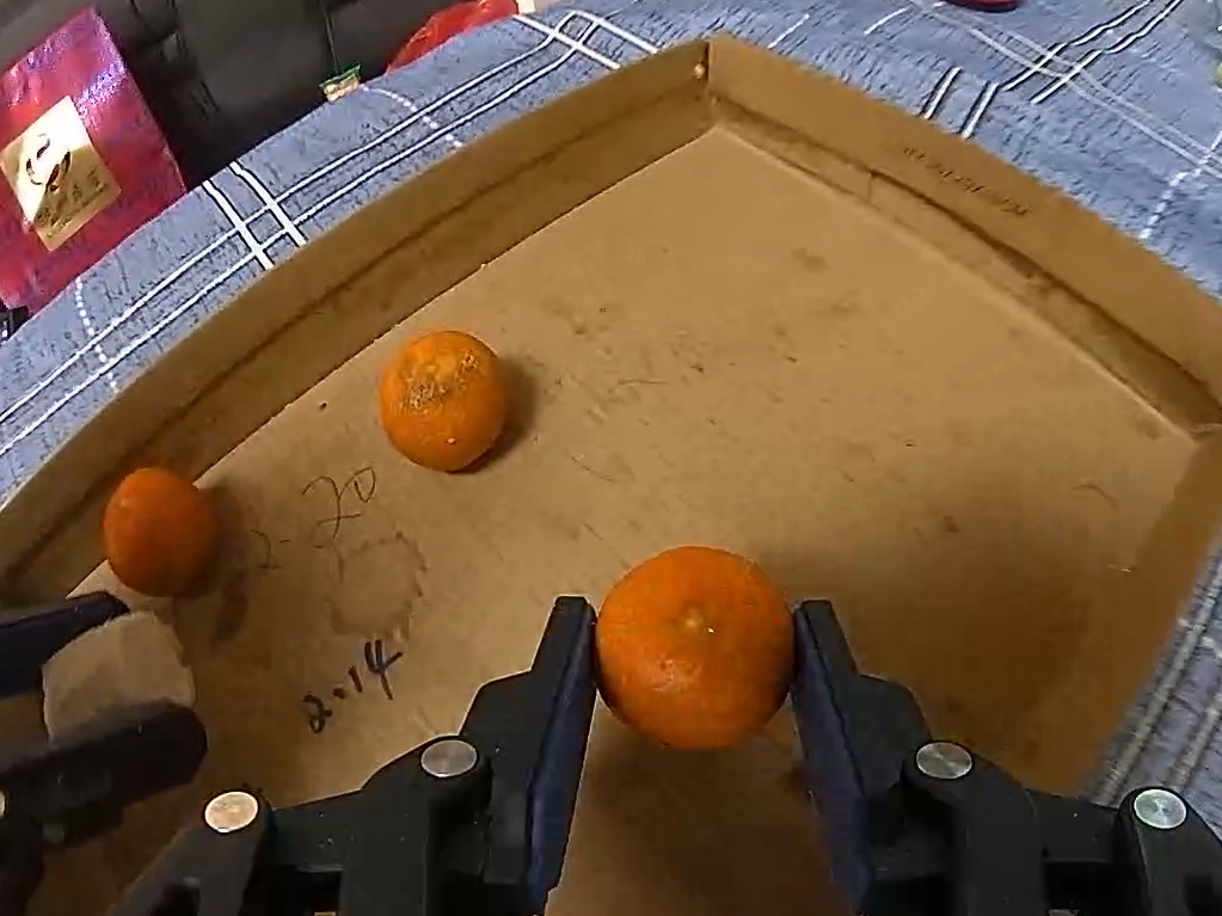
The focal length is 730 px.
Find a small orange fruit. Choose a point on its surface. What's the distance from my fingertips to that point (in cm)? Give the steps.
Where the fingertips would meet: pixel (691, 629), depth: about 12.9 cm
Small orange fruit: pixel (693, 629), depth: about 10.5 cm
Forward = object depth - fingertip depth = 10.5 - 12.9 = -2.4 cm
Right of the fingertips: about 0.0 cm
Down from the fingertips: about -0.7 cm
Total distance = sqrt(forward^2 + right^2 + down^2) = sqrt((-2.4)^2 + 0.0^2 + (-0.7)^2) = 2.5 cm
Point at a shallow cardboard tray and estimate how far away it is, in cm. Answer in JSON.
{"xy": [792, 329], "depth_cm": 19.3}
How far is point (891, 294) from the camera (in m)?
0.20
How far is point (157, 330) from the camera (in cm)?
20.9
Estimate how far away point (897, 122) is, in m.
0.19
